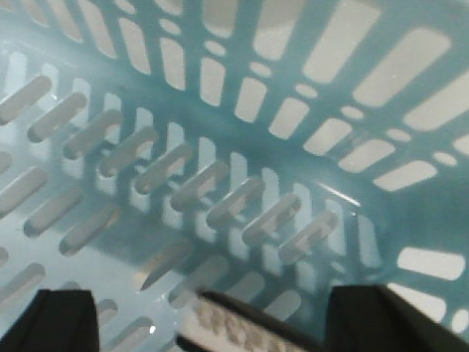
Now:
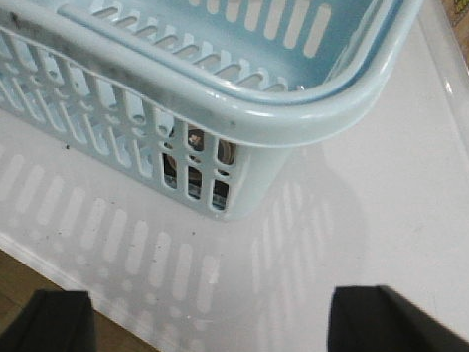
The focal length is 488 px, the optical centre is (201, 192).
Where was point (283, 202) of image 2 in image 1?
out of view
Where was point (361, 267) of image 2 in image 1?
out of view
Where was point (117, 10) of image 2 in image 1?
[51, 84]
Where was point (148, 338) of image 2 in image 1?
out of view
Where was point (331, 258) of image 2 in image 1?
out of view
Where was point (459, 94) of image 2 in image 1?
out of view
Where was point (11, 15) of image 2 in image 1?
out of view
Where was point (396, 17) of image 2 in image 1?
out of view
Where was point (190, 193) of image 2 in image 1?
out of view
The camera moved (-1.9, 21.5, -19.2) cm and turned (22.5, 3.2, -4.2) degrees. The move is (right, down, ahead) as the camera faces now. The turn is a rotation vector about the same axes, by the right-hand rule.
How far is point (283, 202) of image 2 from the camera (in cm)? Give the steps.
Match in image 1: out of view, so can't triangulate
Depth ≈ 39.4 cm
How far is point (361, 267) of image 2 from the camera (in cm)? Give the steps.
Match in image 1: out of view, so can't triangulate
Depth ≈ 37.3 cm
